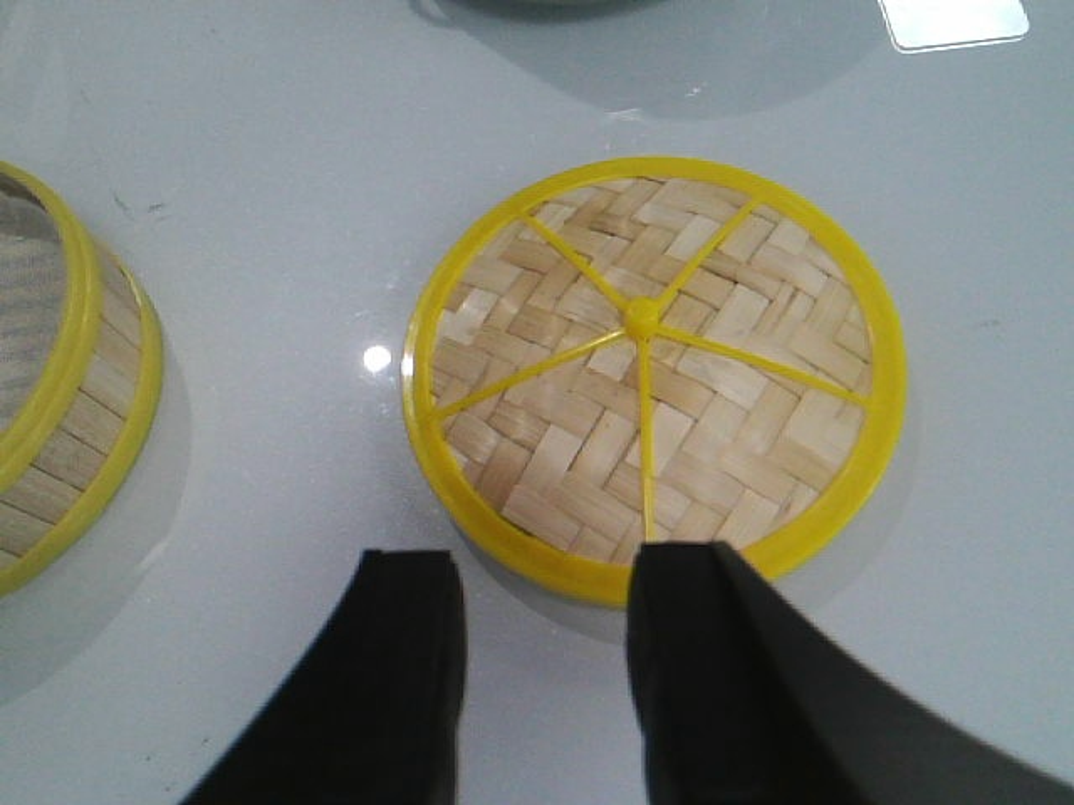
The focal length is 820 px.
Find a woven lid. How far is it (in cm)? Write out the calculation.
Pixel: (655, 351)
Opposite edges: (407, 420), (896, 330)
Apparent size = √((896 - 407)² + (420 - 330)²) = 497 px
Physical size ≈ 21.6 cm
Distance from the camera = focal length × physical size / apparent size = 820 × 21.6 / 497 = 35.6 cm
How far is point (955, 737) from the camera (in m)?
0.07
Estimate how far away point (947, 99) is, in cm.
43.4
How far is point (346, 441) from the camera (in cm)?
38.4
